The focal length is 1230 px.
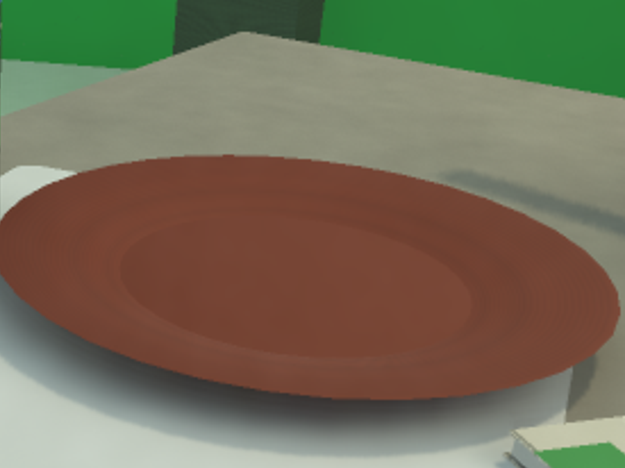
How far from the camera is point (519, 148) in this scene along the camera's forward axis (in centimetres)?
78.3

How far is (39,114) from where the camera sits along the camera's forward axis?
2.469 ft

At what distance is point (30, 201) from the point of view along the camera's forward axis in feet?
1.833

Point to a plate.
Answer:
(305, 278)

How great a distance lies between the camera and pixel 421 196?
63.1cm

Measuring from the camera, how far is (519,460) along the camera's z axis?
426 millimetres
